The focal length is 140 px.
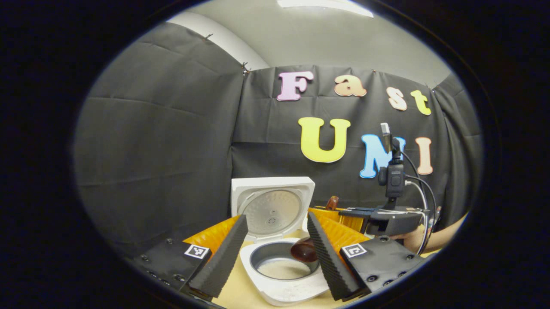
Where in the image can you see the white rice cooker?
(283, 292)

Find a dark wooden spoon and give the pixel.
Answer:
(303,251)

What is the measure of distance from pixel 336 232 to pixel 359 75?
4.169 feet

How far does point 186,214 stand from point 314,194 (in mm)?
815

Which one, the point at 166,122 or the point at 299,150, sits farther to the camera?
the point at 299,150

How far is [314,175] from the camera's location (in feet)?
2.795

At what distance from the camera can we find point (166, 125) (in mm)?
523

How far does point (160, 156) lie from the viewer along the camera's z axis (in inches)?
19.78

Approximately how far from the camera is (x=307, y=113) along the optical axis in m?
0.915

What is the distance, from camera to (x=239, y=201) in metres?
0.290

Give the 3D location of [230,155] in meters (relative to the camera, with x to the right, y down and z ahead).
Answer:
(-0.330, -0.004, 0.999)

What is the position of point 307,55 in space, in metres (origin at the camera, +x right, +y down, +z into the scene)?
(0.642, -2.205, 1.898)

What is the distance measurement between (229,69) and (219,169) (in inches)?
36.93

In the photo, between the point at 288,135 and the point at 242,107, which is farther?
the point at 242,107

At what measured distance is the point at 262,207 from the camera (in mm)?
337

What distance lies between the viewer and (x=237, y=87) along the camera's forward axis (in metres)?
1.021

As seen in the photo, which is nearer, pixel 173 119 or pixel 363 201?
pixel 173 119

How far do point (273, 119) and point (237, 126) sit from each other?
0.291 meters

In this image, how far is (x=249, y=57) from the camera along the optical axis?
5.911 ft
